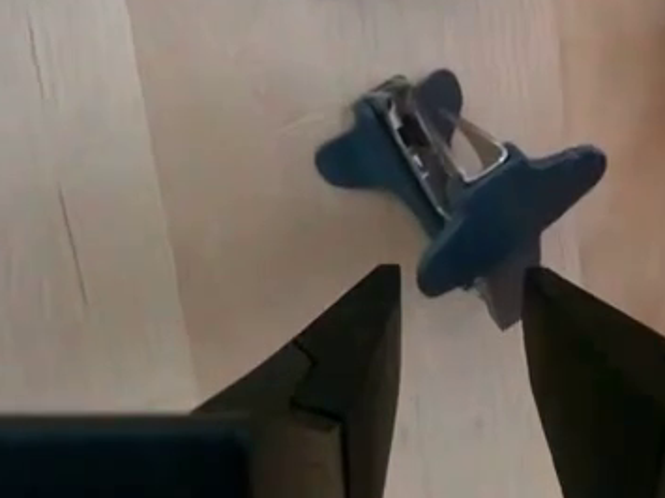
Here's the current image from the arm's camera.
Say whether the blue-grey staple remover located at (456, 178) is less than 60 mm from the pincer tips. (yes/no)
Yes.
